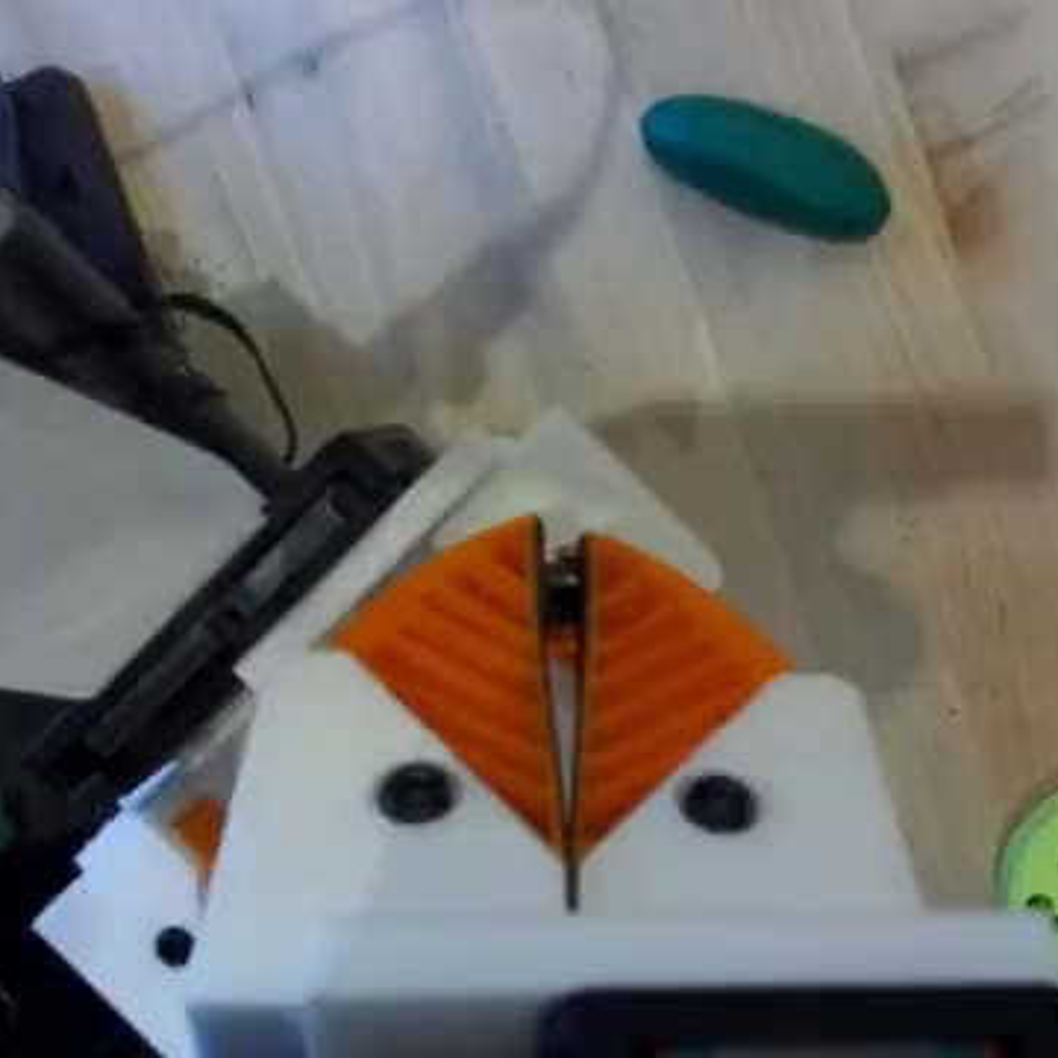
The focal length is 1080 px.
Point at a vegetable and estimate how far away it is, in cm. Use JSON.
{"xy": [765, 166], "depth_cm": 36.4}
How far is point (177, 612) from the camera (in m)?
0.218
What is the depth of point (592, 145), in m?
0.398
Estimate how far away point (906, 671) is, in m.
0.400
